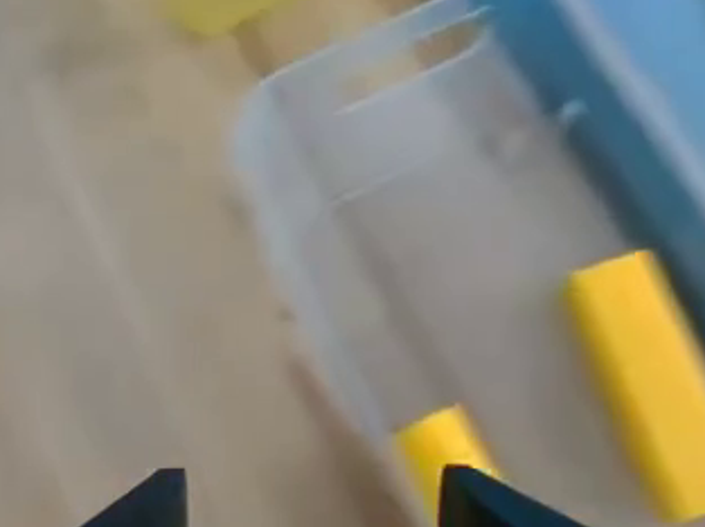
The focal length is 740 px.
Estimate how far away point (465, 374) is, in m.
0.269
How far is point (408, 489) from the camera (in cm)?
25.9
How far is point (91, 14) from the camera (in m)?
0.312
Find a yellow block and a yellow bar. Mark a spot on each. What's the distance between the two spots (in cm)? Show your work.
Yellow block: at (681, 435), depth ≈ 24.0 cm
Yellow bar: at (435, 444), depth ≈ 23.0 cm
Gap across the image ≈ 8.4 cm
Depth gap = 24.0 - 23.0 = 1.0 cm
Straight-line distance = √(gap across the image² + depth gap²) = √(8.4² + 1.0²) = 8.5 cm
